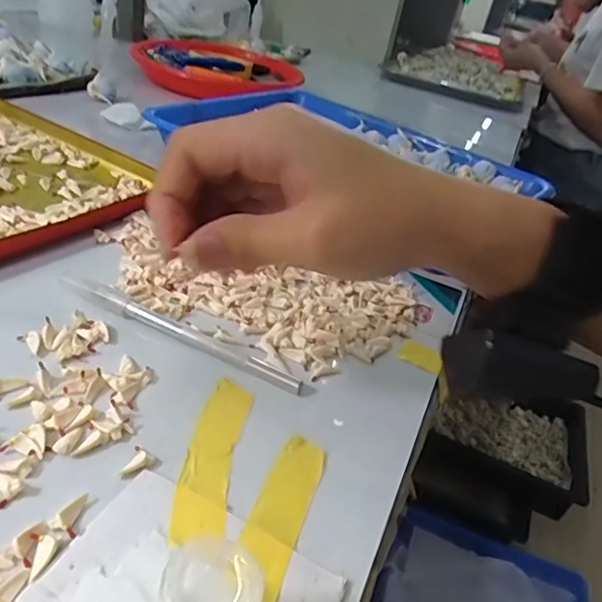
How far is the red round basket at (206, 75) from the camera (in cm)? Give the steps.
Opposite edges: (141, 68), (299, 69)
Actual size ≈ 20.9 cm
Apparent size = √((299 − 141)² + (69 − 68)²) = 158 px
Focal length ≈ 560 px
Depth = focal length × actual size / apparent size = 560 × 20.9 / 158 = 74.1 cm
